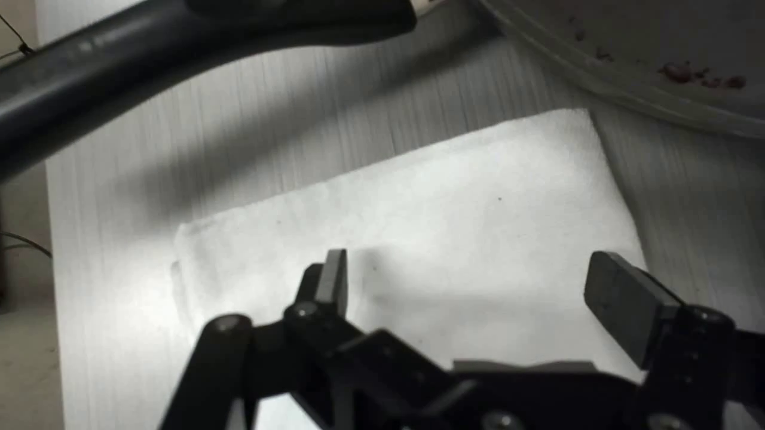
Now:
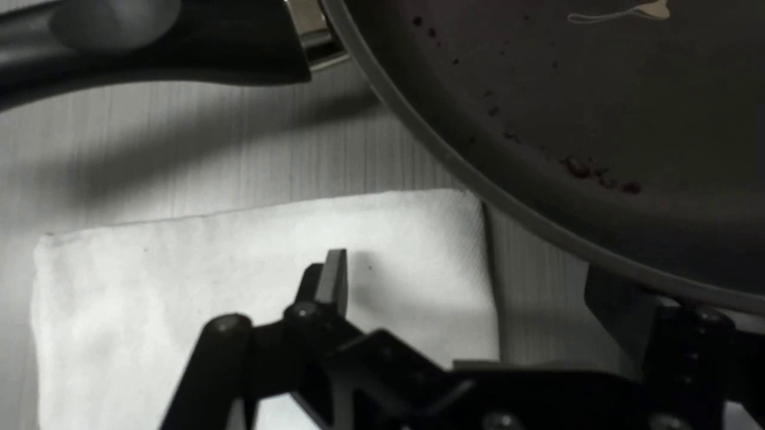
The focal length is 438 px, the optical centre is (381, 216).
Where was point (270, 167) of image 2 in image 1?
[370, 130]
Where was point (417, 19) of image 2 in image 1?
out of view
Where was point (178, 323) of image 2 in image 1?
hidden
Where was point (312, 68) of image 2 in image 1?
[418, 13]
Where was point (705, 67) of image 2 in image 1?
out of view
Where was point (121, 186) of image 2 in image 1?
[226, 176]
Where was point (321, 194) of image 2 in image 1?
[426, 147]
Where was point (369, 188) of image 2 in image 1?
[472, 132]
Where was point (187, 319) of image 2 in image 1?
hidden
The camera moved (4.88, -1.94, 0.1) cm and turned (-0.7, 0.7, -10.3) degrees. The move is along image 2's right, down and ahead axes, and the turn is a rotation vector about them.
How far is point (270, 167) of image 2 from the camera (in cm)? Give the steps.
In image 1: (370, 130)
Lens distortion: small
With the camera's turn undone = (370, 130) rotated by (0.7, -0.7, 10.3) degrees = (381, 123)
Parallax in x = 381 - 270 = 111 px
Pixels from centre = 381 - 381 = 0 px
Depth = (focal length · move right - pixels from centre · move ahead) / parallax = (438 · 4.88 - 0 · 0.1) / 111 = (2137.44 - 0) / 111 = 2137.44 / 111 = 19.3 cm
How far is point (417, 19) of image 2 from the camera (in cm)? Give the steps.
In image 1: out of view, so can't triangulate
Depth ≈ 19.2 cm
